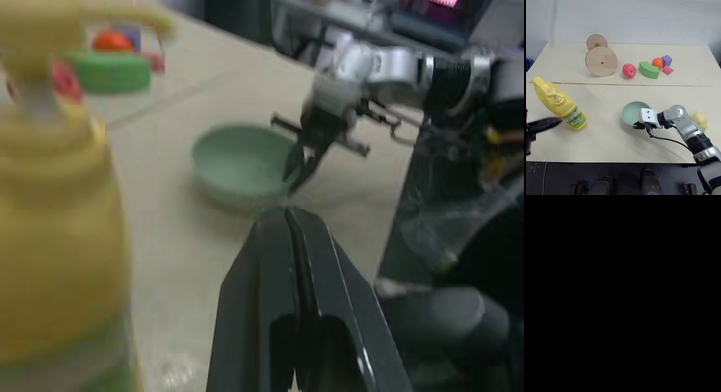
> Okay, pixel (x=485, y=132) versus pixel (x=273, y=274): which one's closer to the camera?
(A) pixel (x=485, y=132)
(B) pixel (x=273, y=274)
(B)
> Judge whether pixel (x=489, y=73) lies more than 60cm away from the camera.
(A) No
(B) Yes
(A)
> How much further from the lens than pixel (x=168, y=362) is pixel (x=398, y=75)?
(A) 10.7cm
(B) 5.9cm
(A)
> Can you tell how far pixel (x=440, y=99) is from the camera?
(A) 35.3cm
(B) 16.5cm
(A)
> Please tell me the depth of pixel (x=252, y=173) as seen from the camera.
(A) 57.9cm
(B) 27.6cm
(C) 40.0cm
(C)
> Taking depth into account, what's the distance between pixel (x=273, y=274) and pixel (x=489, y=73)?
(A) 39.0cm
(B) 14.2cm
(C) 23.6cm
(A)
